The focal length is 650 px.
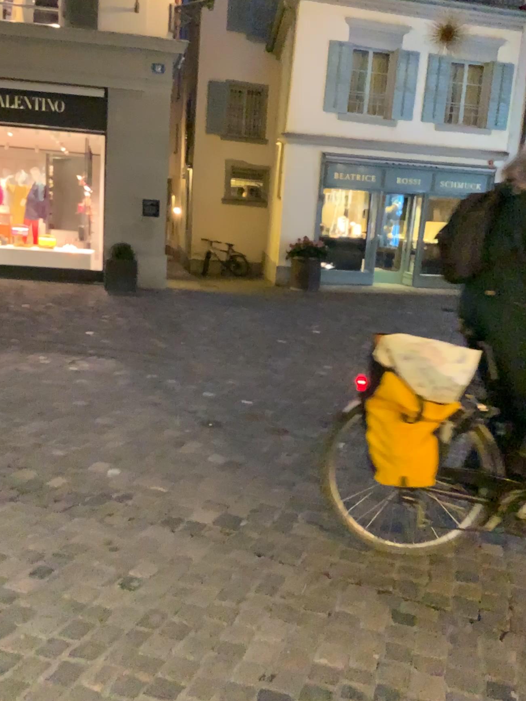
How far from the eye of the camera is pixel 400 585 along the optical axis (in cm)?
244

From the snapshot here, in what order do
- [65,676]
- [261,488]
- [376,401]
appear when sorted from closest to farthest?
[65,676]
[376,401]
[261,488]

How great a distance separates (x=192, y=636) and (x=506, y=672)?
0.97m

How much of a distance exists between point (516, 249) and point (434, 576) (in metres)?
1.27

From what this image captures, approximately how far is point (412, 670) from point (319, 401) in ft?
9.02

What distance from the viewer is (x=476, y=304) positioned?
7.67ft

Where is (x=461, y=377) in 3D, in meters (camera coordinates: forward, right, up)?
(2.03, 0.62, -0.08)

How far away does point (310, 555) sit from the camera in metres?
2.62

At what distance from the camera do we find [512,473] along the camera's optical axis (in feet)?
8.53

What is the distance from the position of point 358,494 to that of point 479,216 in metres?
1.30

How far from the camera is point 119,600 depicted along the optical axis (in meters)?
2.21

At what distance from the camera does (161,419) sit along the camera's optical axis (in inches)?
160

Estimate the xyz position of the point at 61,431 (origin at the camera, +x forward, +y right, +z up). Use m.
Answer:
(3.73, -1.16, -0.47)

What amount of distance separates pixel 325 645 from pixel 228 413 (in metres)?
2.31

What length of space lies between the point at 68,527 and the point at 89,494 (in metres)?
0.33

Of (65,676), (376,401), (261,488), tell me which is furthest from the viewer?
(261,488)

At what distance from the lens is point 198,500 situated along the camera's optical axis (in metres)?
3.02

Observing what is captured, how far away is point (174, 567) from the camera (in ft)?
8.02

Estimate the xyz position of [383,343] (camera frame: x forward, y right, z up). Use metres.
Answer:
(2.23, 0.41, 0.02)

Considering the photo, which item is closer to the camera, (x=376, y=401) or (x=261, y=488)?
(x=376, y=401)

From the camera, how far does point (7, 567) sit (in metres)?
2.36

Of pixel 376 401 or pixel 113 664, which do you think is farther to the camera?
pixel 376 401
